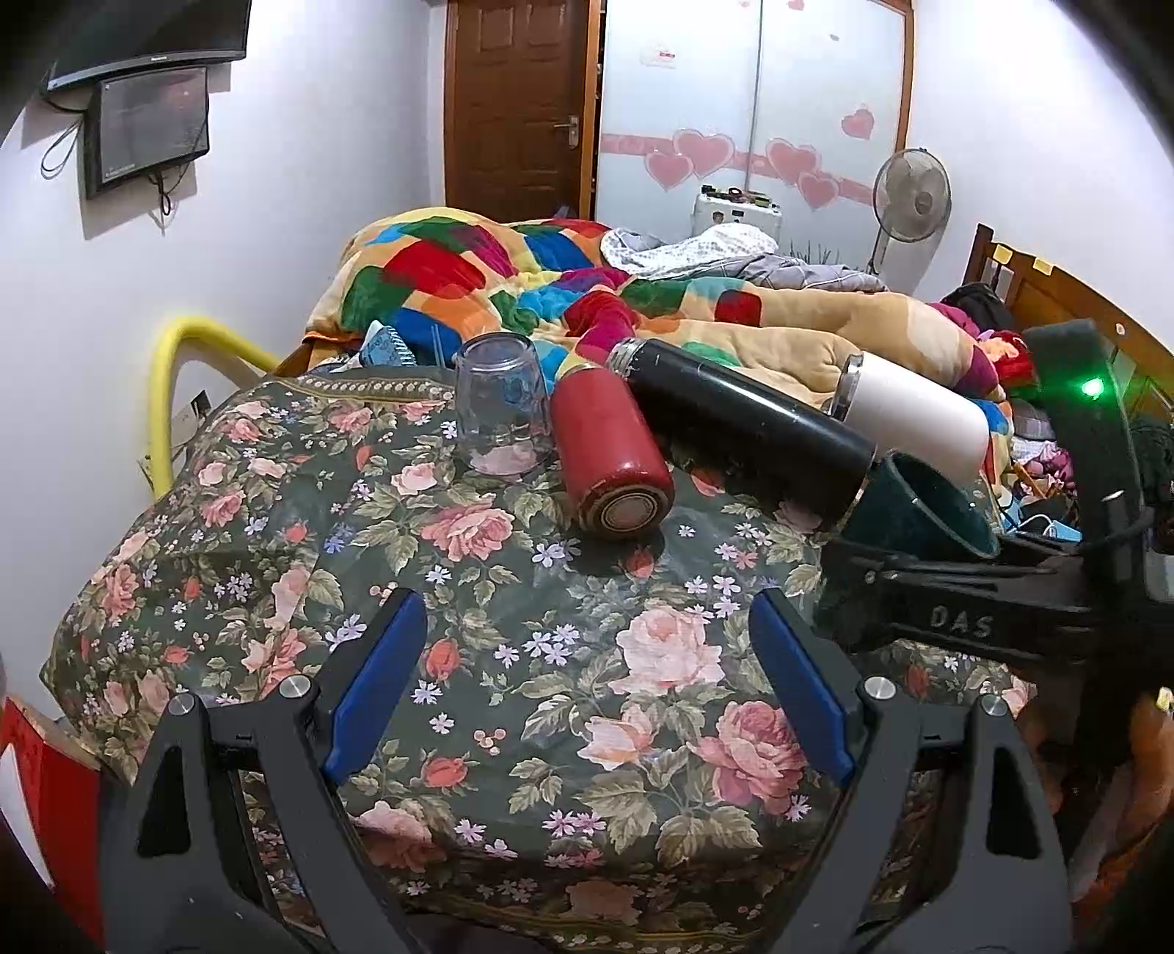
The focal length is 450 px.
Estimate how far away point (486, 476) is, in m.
0.314
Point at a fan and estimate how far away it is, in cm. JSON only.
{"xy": [910, 194], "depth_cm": 114.0}
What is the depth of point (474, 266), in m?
0.706
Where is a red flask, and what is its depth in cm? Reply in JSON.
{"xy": [617, 475], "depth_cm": 23.5}
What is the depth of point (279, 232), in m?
1.111
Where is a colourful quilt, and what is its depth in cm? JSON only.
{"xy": [446, 276], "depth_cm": 65.0}
